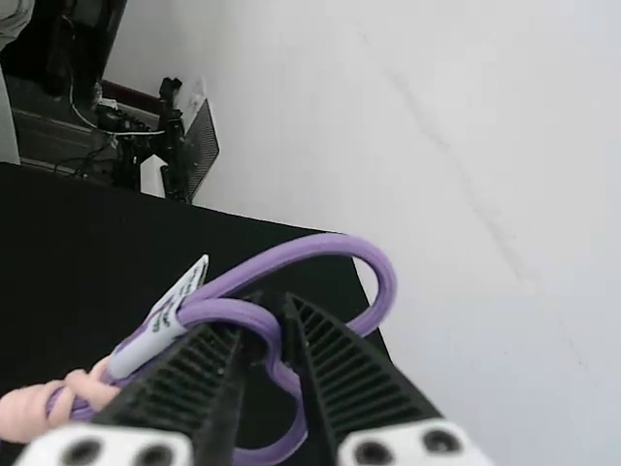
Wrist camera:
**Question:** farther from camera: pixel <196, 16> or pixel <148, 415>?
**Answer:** pixel <196, 16>

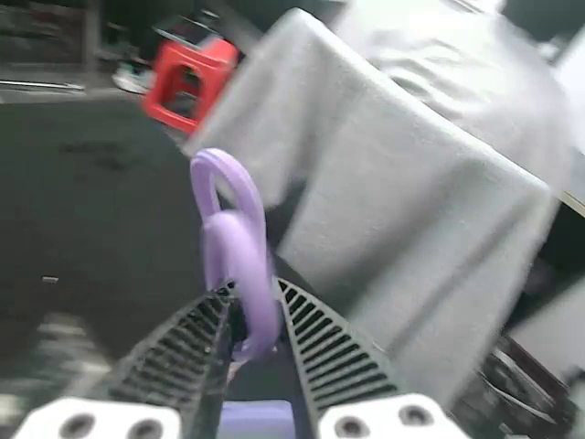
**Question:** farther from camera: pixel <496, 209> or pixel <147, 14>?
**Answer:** pixel <147, 14>

